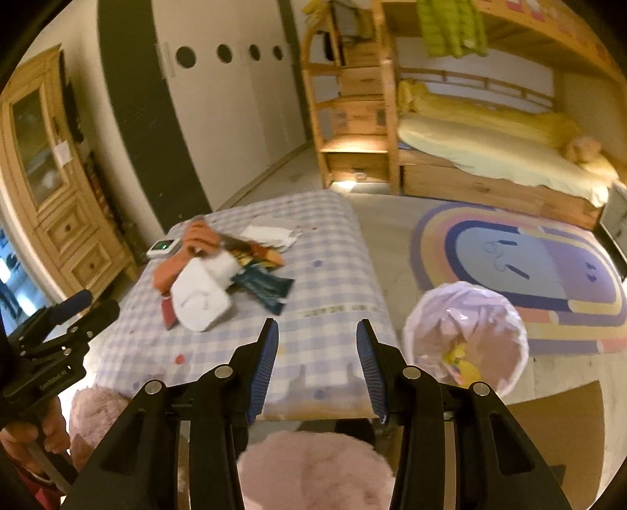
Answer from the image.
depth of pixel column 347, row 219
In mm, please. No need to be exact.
476 mm

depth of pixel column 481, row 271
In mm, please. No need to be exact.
818 mm

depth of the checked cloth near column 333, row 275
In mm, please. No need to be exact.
341 mm

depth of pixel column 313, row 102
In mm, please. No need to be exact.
1152 mm

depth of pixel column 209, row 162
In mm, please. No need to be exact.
1329 mm

